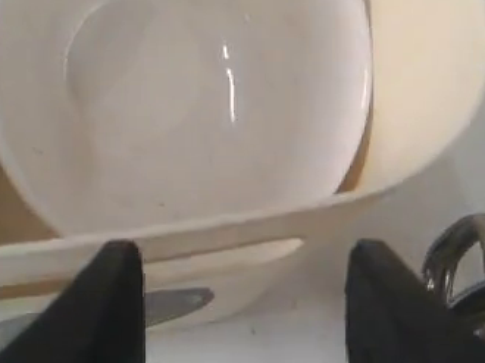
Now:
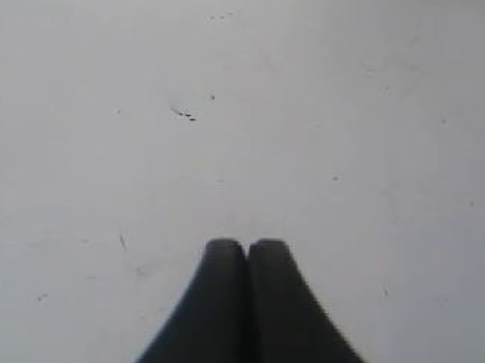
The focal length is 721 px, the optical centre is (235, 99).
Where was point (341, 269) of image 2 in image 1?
out of view
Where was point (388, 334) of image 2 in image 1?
out of view
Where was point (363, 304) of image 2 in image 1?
out of view
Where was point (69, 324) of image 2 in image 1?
out of view
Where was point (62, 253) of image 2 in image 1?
out of view
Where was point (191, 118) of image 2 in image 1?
out of view
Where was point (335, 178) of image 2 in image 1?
out of view
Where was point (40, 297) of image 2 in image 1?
out of view
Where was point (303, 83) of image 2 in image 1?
out of view
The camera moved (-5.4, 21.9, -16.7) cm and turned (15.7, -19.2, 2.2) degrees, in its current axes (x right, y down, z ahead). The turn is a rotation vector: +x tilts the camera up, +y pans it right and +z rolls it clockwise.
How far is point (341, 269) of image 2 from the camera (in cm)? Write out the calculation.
In image 1: out of view, so can't triangulate
Depth by eye ≈ 25.8 cm
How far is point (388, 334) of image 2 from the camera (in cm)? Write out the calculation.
In image 1: out of view, so can't triangulate
Depth by eye ≈ 23.9 cm
